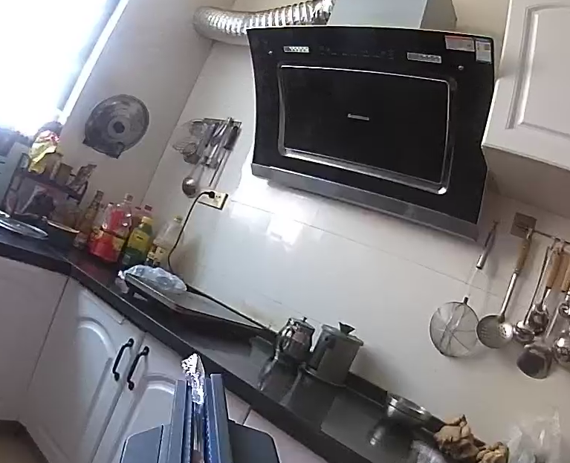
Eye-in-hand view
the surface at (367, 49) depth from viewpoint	1.32 m
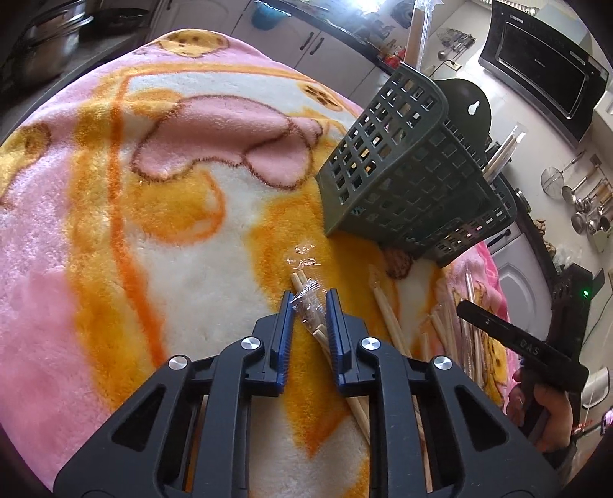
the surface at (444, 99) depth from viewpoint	0.09 m
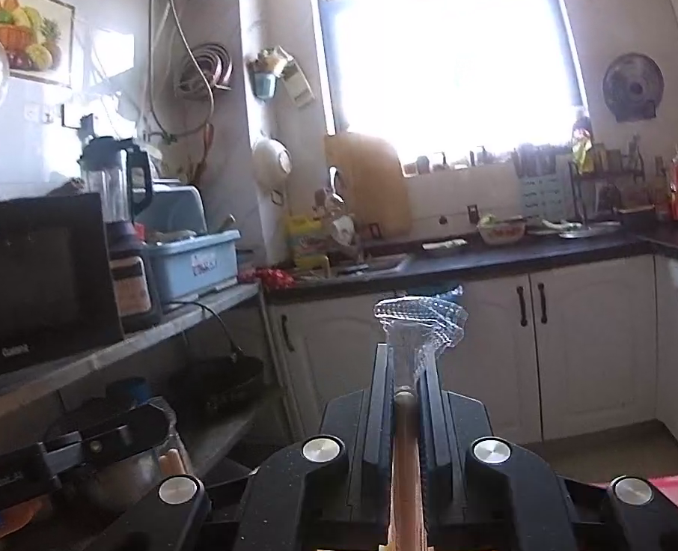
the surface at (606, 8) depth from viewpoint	1.51 m
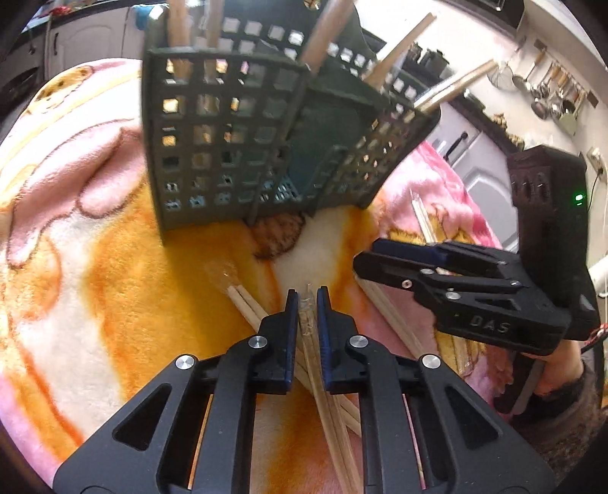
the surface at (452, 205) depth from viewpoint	0.29 m
